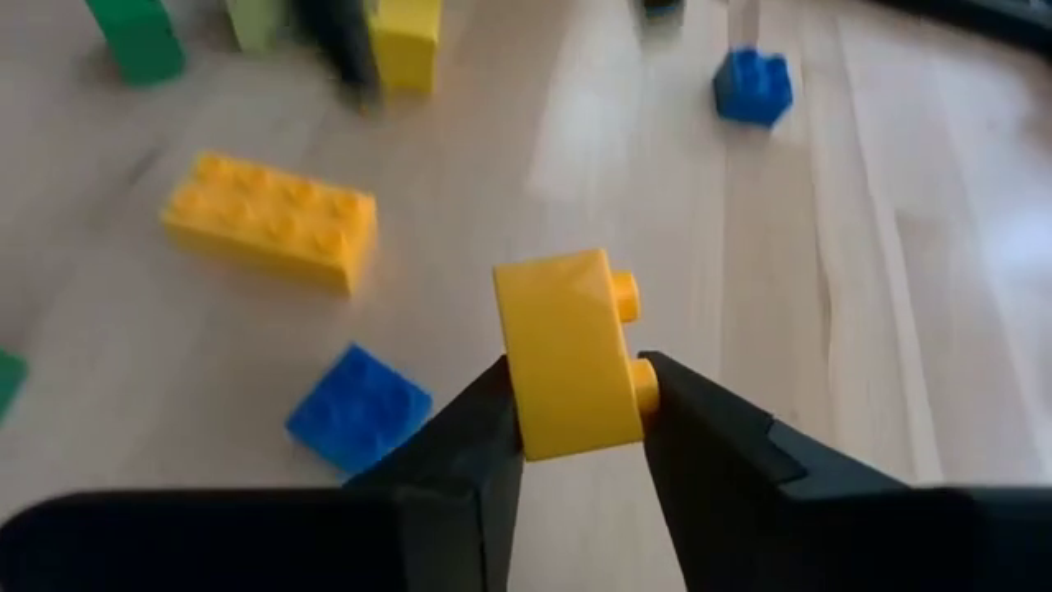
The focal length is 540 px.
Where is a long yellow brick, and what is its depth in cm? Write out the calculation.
Pixel: (270, 221)
Opposite edges: (256, 265), (285, 171)
Size in the image = √((285 - 256)² + (265 - 171)²) = 98 px
Real size ≈ 3.5 cm
Depth = focal length × real size / size in the image = 540 × 3.5 / 98 = 19.3 cm
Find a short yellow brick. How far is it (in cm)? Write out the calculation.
Pixel: (572, 356)
Opposite edges: (560, 256), (597, 450)
Size in the image = √((597 - 560)² + (450 - 256)²) = 197 px
Real size ≈ 3.2 cm
Depth = focal length × real size / size in the image = 540 × 3.2 / 197 = 8.8 cm
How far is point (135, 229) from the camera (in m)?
0.192
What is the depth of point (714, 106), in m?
0.286
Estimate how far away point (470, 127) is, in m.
0.245
